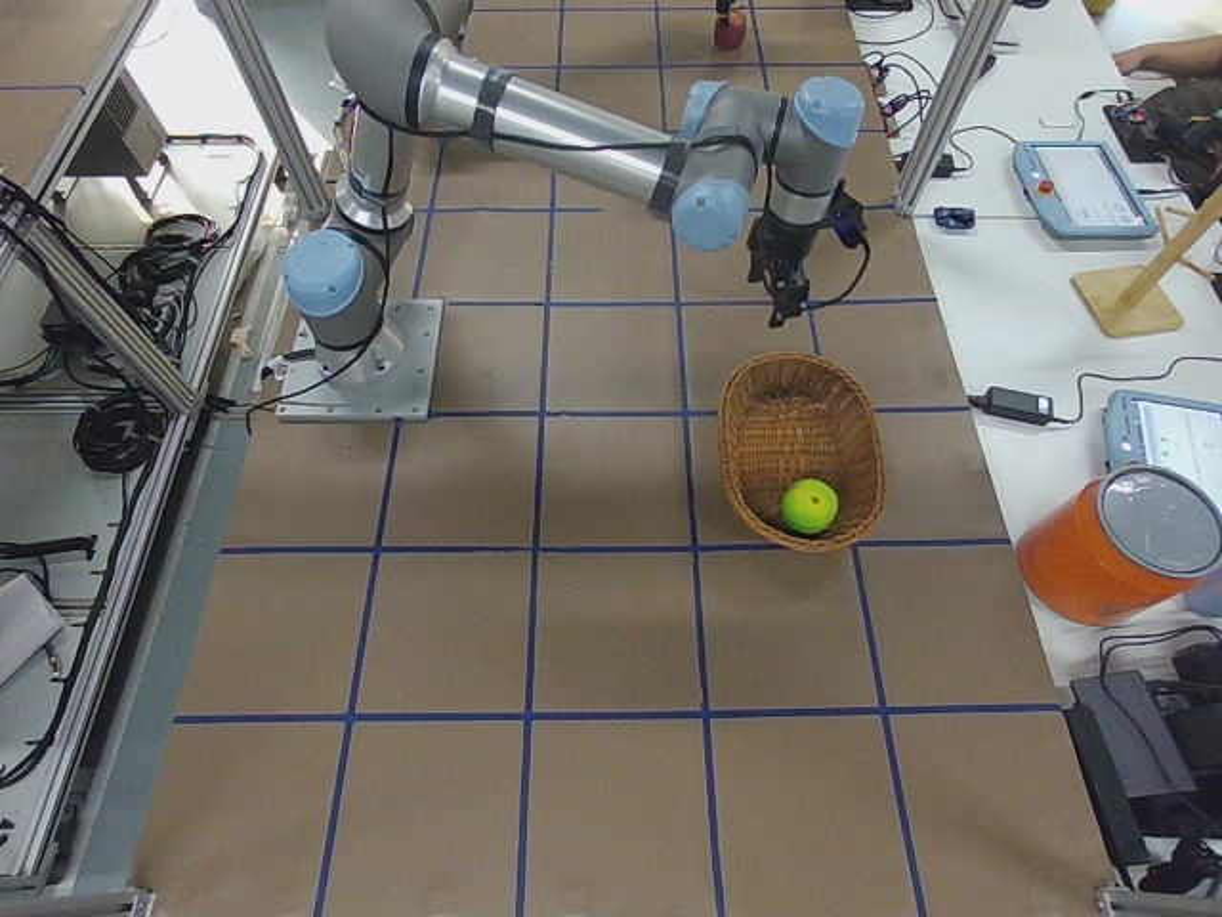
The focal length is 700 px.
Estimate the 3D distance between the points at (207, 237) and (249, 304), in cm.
23.9
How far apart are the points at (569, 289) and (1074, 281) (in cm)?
101.1
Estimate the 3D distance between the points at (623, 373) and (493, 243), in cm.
40.1
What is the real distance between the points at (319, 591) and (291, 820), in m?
0.298
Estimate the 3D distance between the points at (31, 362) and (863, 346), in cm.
227.8
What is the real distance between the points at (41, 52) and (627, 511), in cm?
177.5
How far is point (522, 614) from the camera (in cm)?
101.3
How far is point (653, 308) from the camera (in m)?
1.297
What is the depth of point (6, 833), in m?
1.452
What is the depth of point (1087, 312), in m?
1.373
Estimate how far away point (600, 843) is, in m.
0.870
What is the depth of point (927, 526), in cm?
107.4
